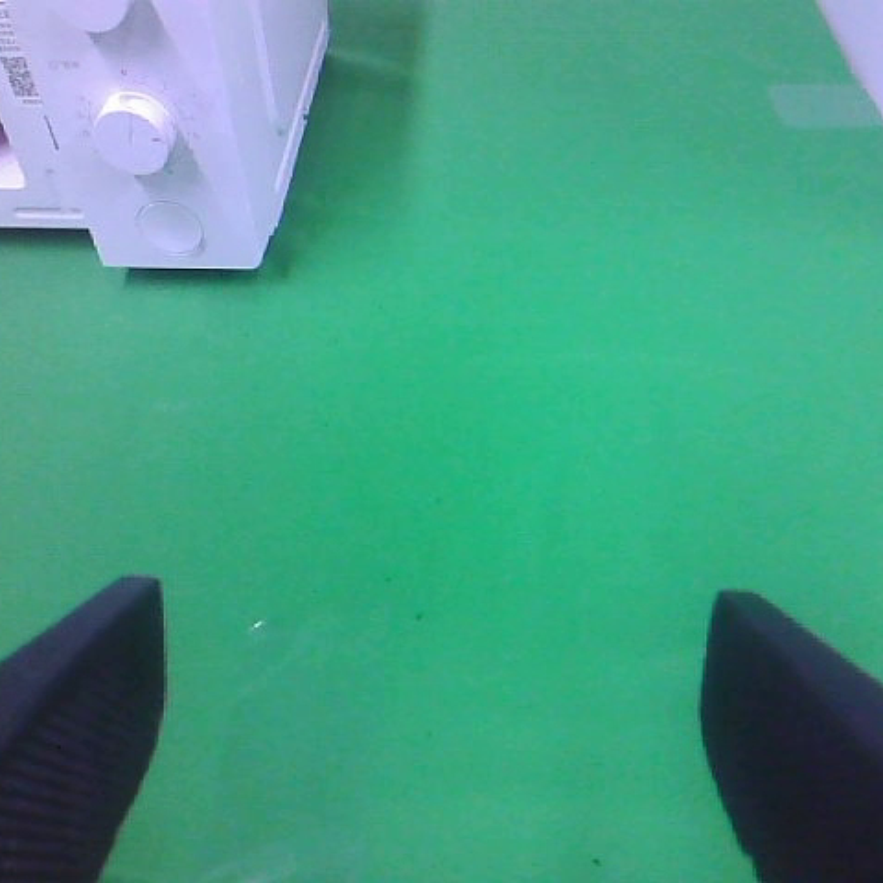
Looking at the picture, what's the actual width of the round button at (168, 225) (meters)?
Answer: I'd put it at 0.03m.
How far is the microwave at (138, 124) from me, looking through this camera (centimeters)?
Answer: Approximately 44cm.
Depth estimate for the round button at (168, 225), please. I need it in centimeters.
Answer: Close to 50cm.
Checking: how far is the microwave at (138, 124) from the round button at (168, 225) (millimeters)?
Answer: Close to 71mm.
